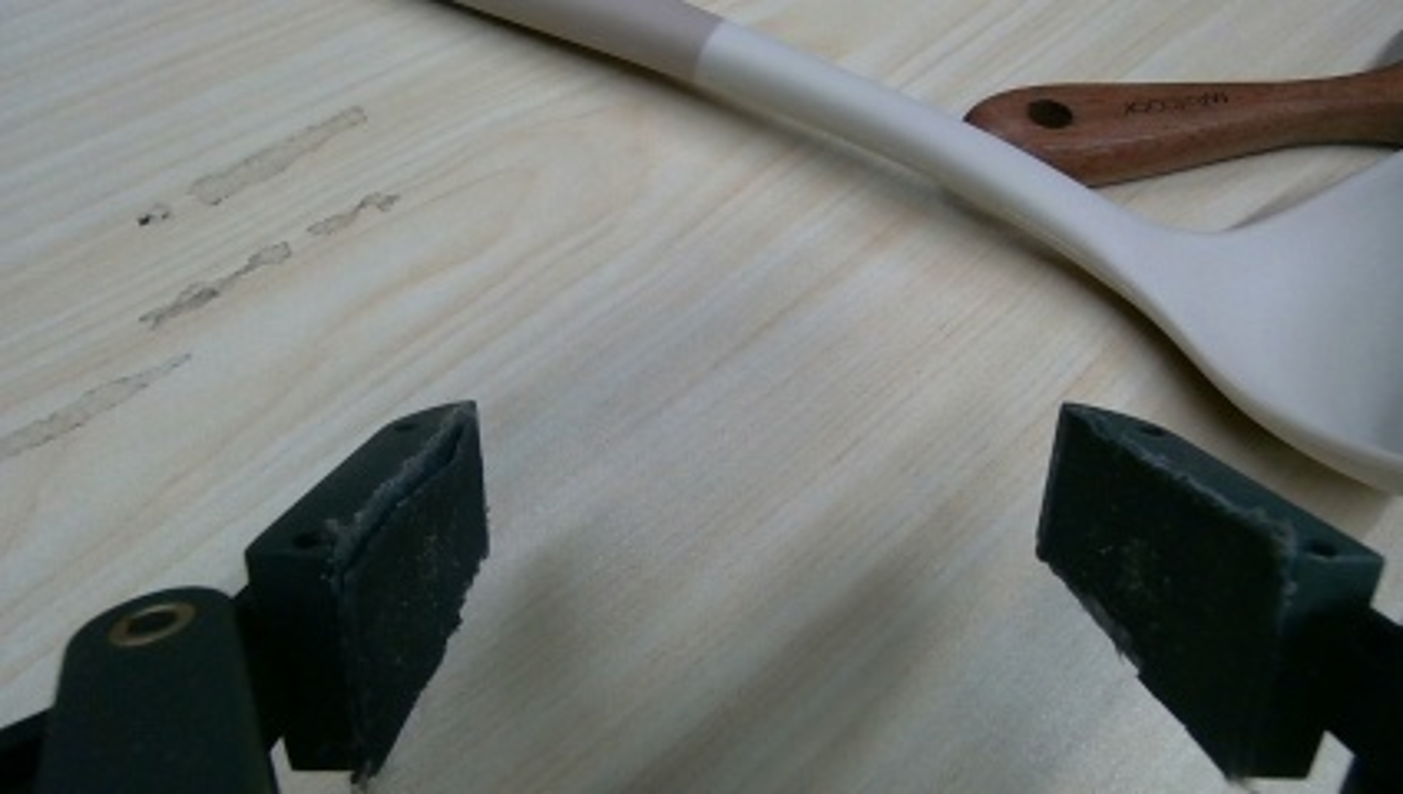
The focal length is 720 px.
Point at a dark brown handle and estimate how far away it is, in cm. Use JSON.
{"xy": [1126, 130], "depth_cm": 15.1}
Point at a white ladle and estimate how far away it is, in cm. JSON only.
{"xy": [1272, 296], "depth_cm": 14.5}
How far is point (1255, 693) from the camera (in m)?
0.07
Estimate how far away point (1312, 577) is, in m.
0.06
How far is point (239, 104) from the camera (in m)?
0.16
